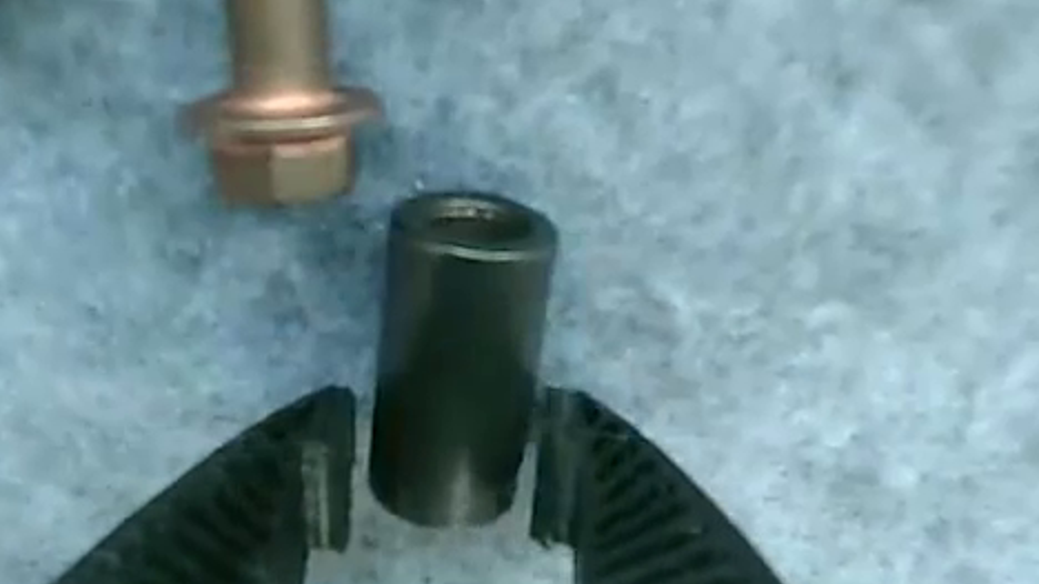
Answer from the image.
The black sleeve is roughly 1.7 centimeters across.
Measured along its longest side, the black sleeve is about 3.7 centimeters.
